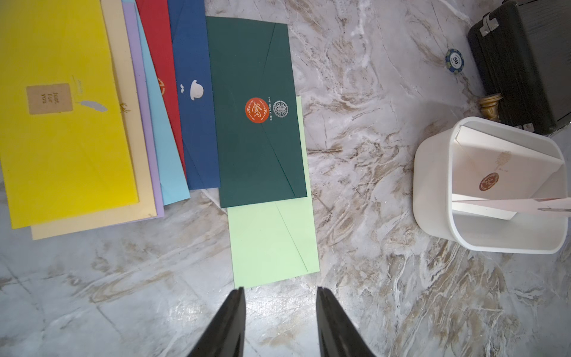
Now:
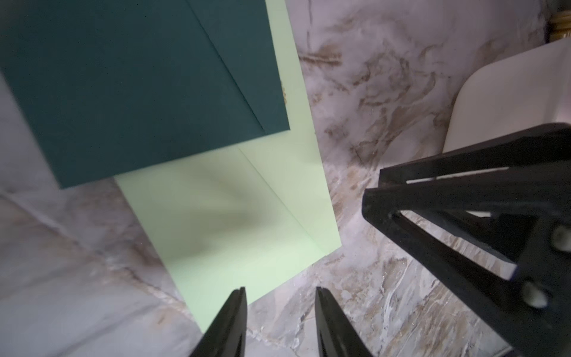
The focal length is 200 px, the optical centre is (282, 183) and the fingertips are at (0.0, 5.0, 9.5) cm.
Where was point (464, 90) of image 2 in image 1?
[418, 152]
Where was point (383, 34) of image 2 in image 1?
[362, 134]
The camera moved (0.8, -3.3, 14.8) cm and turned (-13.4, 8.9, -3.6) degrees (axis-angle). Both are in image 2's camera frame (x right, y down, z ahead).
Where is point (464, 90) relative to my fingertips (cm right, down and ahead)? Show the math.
Same point in image 1: (418, 152)
Lens distortion: small
Corrected for the turn = (418, 152) rotated by (13.4, -8.9, 3.6) degrees = (386, 114)
Parallax in x = 386 - 464 = -78 px
Pixels from centre = 386 - 282 = 104 px
Depth = (focal length * move right - pixels from centre * move ahead) / parallax = (200 * 0.8 - 104 * 14.8) / (-78) = (160 - 1539.2) / (-78) = -1379.2 / (-78) = 17.7 cm
Right of the camera ≈ 16.1 cm
Down from the camera ≈ -7.7 cm
Offset = (right, down, depth) - fingertips = (16.1, -7.7, 17.7) - (0.0, 5.0, 9.5) = (16.1, -12.7, 8.2) cm
If I closed now, would that point be between the fingertips? no
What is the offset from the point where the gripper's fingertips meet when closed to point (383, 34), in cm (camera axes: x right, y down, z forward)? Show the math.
Same point in image 1: (362, 134)
Lens distortion: small
Corrected for the turn = (362, 134) rotated by (13.4, -8.9, 3.6) degrees = (337, 89)
Parallax in y = 89 - 34 = 55 px
Pixels from centre = 89 - 183 = -94 px
Depth = (focal length * move down - pixels from centre * move ahead) / parallax = (200 * (-3.3) - (-94) * 14.8) / 55 = (-660 - (-1391.2)) / 55 = 731.2 / 55 = 13.3 cm
Right of the camera ≈ 6.7 cm
Down from the camera ≈ -9.3 cm
Offset = (right, down, depth) - fingertips = (6.7, -9.3, 13.3) - (0.0, 5.0, 9.5) = (6.7, -14.3, 3.8) cm
If I closed now, would that point be between the fingertips? no
